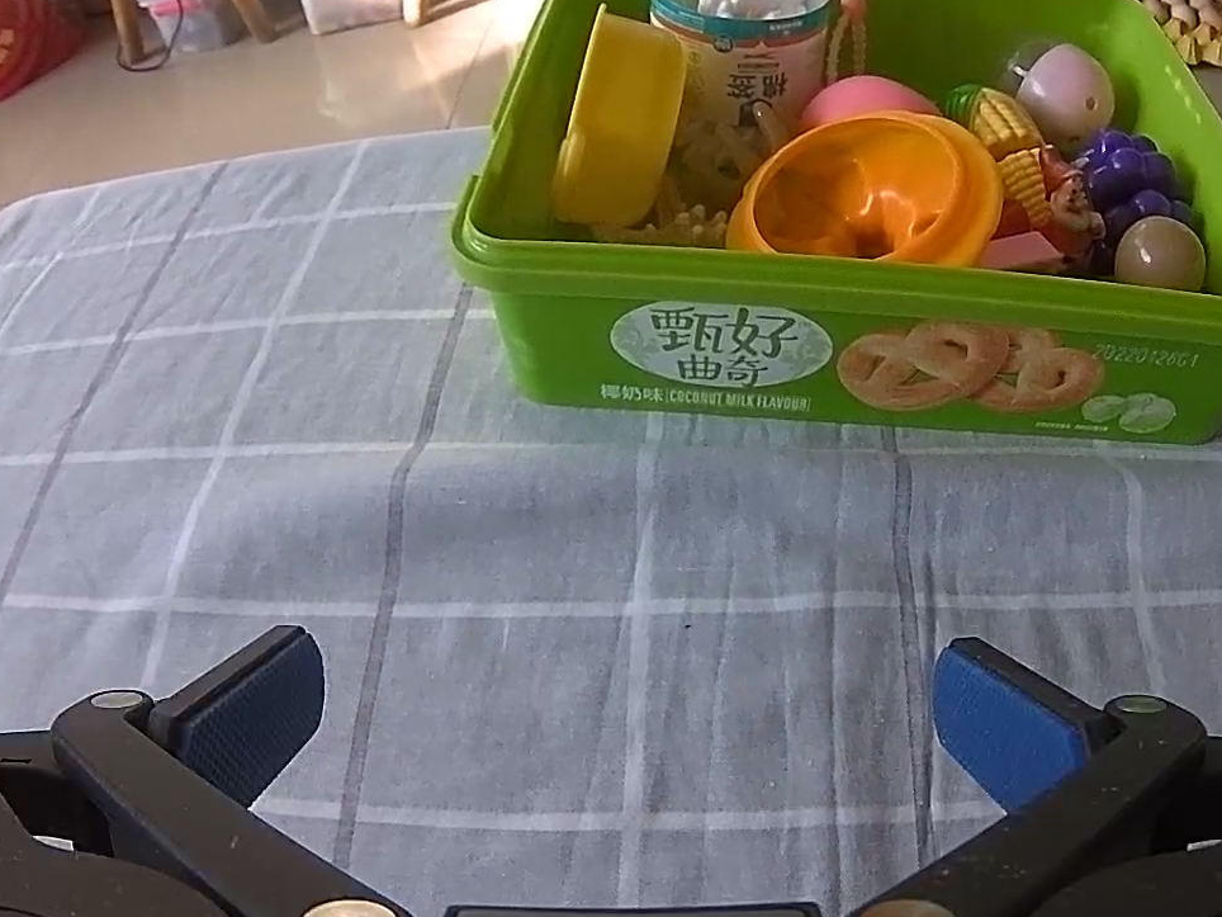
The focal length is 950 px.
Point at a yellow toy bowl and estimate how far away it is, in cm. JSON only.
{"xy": [633, 76], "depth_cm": 28.5}
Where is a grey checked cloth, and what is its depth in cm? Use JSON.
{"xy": [633, 660], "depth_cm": 24.0}
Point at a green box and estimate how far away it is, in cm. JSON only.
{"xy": [625, 329], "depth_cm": 25.8}
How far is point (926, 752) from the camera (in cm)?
21.9
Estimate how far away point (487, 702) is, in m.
0.235
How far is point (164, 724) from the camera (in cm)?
9.5
